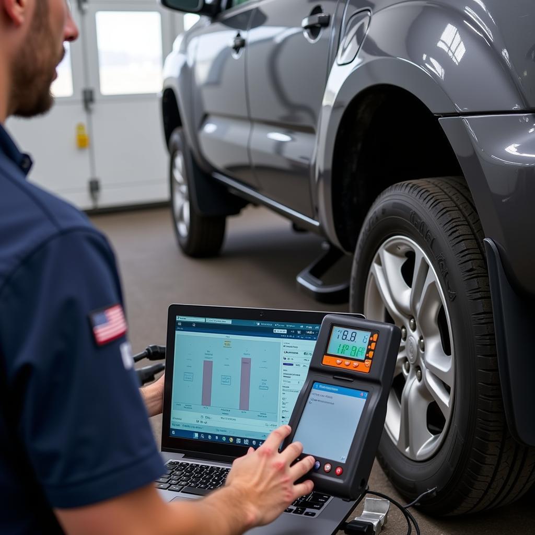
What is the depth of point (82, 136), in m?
6.176
